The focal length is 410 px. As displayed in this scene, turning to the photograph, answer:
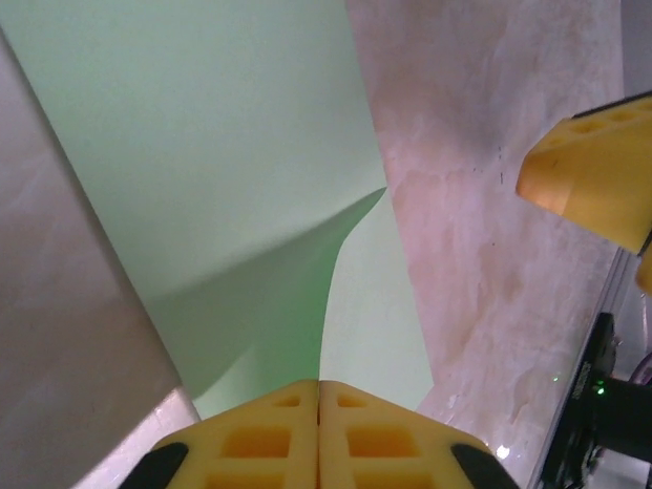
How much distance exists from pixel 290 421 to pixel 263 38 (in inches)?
3.80

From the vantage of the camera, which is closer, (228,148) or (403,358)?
(228,148)

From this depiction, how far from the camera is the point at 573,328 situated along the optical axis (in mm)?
355

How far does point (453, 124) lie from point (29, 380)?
7.02 inches

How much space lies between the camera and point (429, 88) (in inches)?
6.78

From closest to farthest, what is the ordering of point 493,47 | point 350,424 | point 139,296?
point 350,424, point 139,296, point 493,47

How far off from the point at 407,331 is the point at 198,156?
0.365ft

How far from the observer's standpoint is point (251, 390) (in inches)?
4.54

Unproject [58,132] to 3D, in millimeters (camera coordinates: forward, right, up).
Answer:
(79, -52, 22)

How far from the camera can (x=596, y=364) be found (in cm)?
38.7

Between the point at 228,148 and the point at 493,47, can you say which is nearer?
the point at 228,148

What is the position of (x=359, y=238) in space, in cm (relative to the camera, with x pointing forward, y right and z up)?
(14.5, 1.2, 0.2)

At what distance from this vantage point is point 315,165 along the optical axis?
0.422ft

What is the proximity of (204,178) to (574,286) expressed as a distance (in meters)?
0.349

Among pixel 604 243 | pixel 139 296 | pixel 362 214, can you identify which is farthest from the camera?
pixel 604 243

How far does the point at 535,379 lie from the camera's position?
29.1cm

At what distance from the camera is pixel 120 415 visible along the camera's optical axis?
0.090m

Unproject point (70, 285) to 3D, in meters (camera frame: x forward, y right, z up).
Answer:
(0.082, -0.052, -0.008)

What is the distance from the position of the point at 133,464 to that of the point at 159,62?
0.092 m

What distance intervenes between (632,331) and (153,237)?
26.62 inches

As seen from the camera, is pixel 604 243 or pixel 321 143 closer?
pixel 321 143

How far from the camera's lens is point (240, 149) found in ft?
0.357

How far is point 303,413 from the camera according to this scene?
0.243 ft
